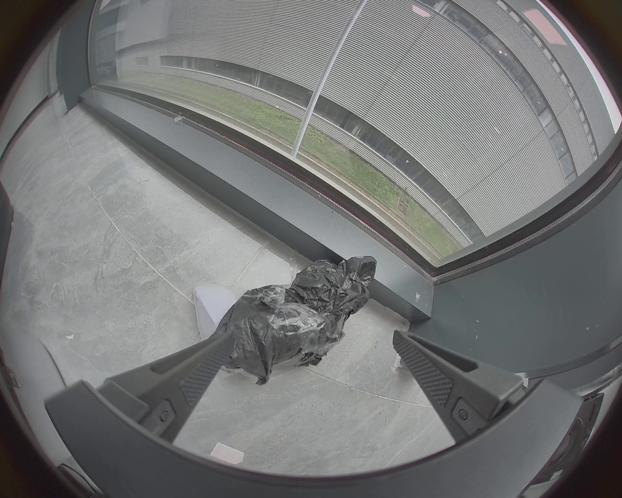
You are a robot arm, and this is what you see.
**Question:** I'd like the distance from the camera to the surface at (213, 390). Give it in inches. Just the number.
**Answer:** 4.9

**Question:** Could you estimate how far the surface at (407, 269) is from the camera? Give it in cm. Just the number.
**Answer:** 22.5

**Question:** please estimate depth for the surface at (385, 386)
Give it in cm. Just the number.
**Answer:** 18.4

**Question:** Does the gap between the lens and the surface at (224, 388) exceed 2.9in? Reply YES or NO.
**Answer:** YES

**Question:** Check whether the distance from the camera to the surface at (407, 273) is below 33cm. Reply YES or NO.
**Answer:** YES

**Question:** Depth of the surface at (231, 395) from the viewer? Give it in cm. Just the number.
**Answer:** 12.8

